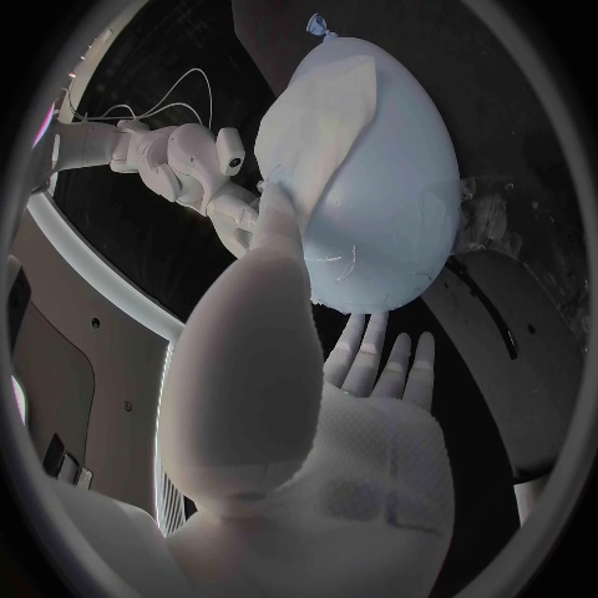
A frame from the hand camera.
(1) Tell me the distance between the camera and the spot at pixel (431, 293).
Solution: 23.9cm
